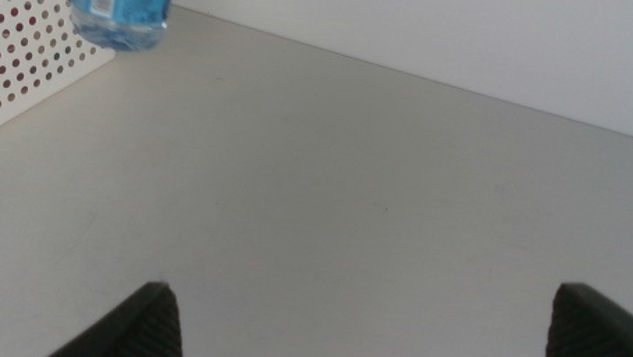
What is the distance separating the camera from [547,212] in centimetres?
53.9

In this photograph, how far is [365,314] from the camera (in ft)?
1.507

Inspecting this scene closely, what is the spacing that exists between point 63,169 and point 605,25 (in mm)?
519

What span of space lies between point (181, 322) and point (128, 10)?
8.62 inches

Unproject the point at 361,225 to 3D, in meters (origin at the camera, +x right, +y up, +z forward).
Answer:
(0.038, -0.039, 0.532)

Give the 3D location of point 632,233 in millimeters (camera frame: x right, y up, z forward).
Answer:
(259, -45, 517)

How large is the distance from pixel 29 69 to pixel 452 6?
1.438ft

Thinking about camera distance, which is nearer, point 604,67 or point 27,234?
point 27,234

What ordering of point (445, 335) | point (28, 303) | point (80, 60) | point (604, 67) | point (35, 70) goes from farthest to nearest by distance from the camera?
point (80, 60), point (35, 70), point (604, 67), point (28, 303), point (445, 335)

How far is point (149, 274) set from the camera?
49.3cm

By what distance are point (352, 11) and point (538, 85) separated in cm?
22.0

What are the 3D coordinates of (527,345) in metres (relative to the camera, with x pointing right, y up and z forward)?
(0.145, -0.114, 0.436)

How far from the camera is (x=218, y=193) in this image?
0.567 m

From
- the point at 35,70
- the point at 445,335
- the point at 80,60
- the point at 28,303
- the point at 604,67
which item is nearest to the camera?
the point at 445,335

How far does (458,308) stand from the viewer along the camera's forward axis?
0.461m

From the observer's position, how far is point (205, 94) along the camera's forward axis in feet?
2.294

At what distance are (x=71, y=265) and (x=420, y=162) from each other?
12.50 inches

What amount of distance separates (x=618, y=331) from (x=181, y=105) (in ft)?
2.051

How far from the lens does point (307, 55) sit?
76.7cm

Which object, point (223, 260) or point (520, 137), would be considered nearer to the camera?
point (223, 260)

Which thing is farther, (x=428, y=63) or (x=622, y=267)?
(x=428, y=63)

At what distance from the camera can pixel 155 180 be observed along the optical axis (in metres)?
0.581

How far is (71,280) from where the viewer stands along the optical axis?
0.489 m
